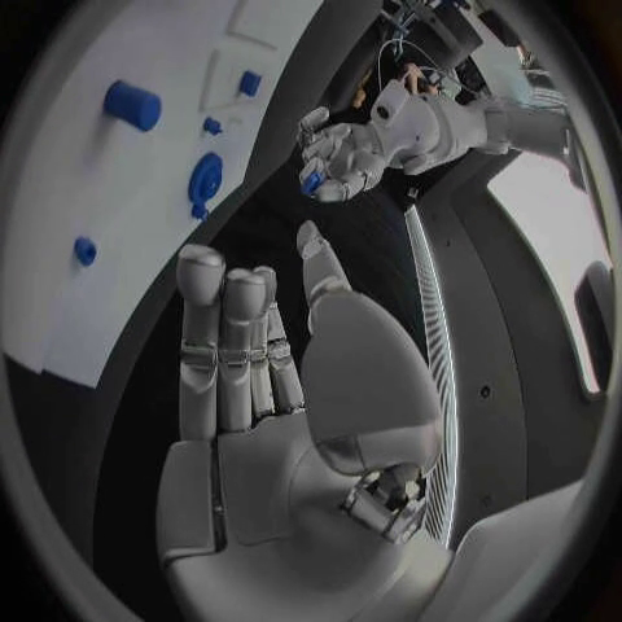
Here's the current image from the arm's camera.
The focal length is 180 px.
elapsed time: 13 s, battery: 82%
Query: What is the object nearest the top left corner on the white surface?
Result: It is a solid blue cylinder.
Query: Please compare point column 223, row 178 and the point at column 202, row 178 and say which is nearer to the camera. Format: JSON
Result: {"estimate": "point at column 202, row 178"}
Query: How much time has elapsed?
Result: 13 s
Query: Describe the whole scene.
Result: A large grey robot hand with jointed fingers fills the lower middle of the view, and a second robotic hand reaches in from the upper right holding a small blue item. On the left, several blue parts of different shapes rest on a white surface. The view is round and distorted, with dark edges.
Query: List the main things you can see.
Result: Two robot hands, blue parts, a white surface
